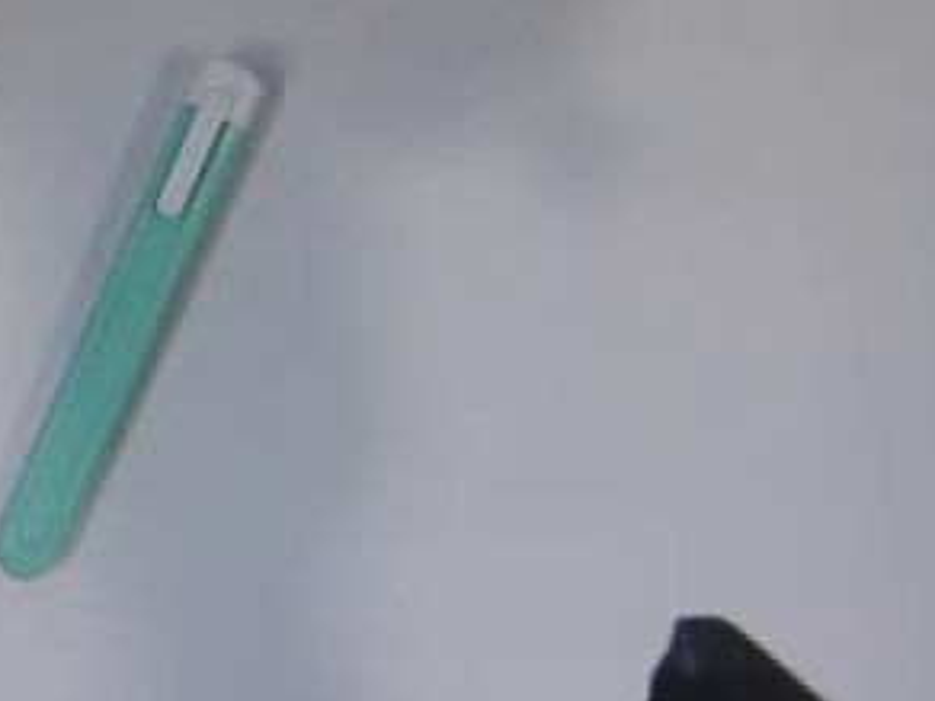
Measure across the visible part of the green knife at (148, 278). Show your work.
Physical span ≈ 12.8 cm
Edge pixels: (17, 577), (241, 67)
Apparent span = √((241 − 17)² + (577 − 67)²) = 557 px
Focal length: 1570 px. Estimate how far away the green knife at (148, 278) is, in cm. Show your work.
Distance from the camera = focal length × physical span ÷ apparent span = 1570 × 12.8 ÷ 557 = 36.1 cm
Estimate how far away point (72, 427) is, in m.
0.359
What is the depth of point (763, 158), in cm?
34.8
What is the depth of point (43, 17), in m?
0.367
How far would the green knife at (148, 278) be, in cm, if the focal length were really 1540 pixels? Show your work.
Distance from the camera = focal length × physical span ÷ apparent span = 1540 × 12.8 ÷ 557 = 35.4 cm
